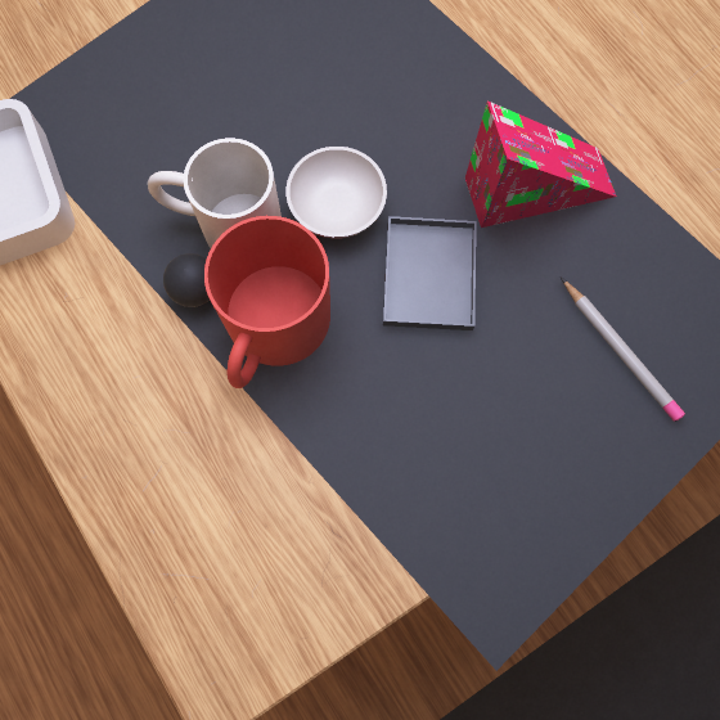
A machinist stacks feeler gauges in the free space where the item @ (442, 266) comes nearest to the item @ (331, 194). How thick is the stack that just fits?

approx. 9 mm

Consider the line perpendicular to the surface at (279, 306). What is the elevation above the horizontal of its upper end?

approx. 90 deg

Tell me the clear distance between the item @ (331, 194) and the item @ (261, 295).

approx. 26 mm

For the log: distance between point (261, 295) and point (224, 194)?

approx. 95 mm

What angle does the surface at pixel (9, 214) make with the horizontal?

approx. 0 deg

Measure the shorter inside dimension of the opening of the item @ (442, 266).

approx. 70 mm

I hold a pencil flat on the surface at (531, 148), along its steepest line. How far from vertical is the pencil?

approx. 48 deg

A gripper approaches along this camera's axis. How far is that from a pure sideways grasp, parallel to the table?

approx. 74 deg

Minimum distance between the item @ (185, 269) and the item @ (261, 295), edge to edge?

approx. 8 mm

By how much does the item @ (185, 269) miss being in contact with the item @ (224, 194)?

approx. 13 mm

